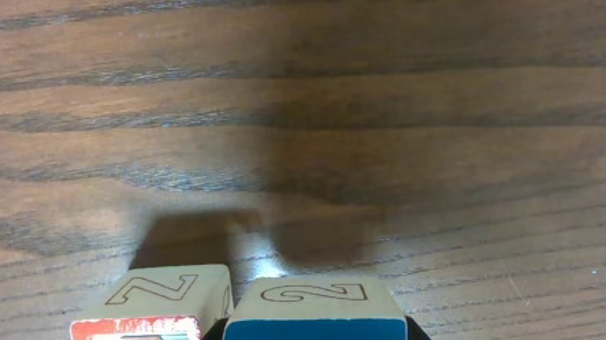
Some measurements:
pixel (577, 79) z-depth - 4.4 in
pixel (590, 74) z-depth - 4.4 in
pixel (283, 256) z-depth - 4.8 in
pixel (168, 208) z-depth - 4.8 in
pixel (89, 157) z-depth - 4.7 in
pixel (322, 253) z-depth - 4.8 in
